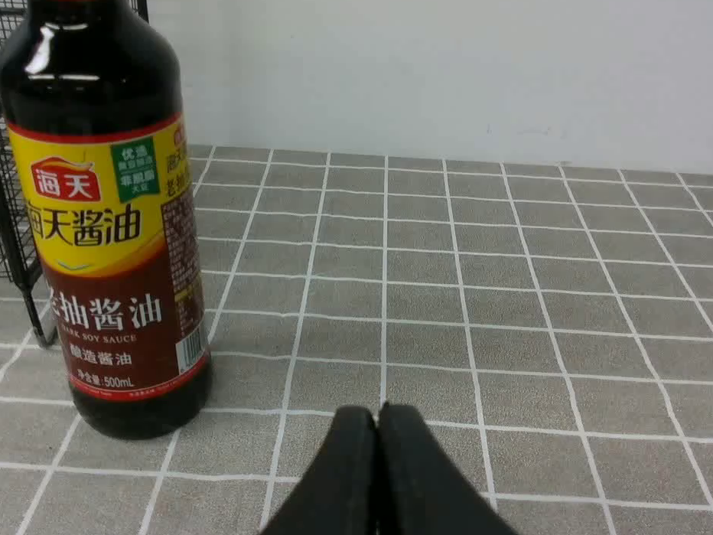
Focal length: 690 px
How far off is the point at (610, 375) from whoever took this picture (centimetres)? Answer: 37.2 cm or so.
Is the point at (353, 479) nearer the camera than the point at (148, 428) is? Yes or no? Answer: Yes
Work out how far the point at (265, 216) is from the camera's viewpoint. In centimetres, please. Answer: That's 50.2 cm.
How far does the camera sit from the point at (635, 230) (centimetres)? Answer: I'd say 50.0 cm.
